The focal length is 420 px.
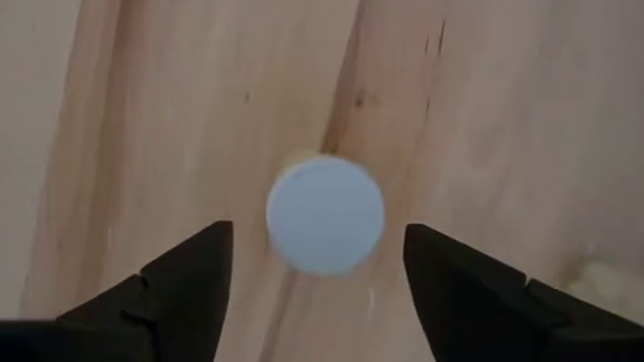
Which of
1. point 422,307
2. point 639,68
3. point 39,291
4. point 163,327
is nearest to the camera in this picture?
point 163,327

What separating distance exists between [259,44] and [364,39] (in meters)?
0.042

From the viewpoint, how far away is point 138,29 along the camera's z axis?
0.152m

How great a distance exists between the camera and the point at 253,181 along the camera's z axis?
0.166m

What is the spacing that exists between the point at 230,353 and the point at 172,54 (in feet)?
0.400

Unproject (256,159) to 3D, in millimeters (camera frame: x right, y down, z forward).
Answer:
(-26, -9, 166)

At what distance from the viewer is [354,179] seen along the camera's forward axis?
0.351 ft

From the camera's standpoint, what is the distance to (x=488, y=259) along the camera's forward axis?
8.6 cm

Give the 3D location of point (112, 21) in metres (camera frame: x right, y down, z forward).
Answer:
(-0.079, -0.060, 0.150)

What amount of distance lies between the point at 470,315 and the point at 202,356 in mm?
51

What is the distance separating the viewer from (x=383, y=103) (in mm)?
174

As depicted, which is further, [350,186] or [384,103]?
[384,103]

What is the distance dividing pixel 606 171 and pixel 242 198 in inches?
6.44

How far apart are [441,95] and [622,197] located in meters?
0.100

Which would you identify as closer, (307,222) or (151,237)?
(307,222)

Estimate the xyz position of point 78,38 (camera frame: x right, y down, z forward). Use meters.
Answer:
(-0.091, -0.053, 0.148)

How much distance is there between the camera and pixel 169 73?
15.6cm

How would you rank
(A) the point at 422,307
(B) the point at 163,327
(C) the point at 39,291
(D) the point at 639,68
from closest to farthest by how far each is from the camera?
(B) the point at 163,327
(A) the point at 422,307
(C) the point at 39,291
(D) the point at 639,68

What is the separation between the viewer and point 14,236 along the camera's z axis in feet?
0.493

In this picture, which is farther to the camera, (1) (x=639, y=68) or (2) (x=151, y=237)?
(1) (x=639, y=68)

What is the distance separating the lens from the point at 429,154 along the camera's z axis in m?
0.181

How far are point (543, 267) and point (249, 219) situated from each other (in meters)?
0.134

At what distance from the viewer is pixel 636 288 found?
0.209m
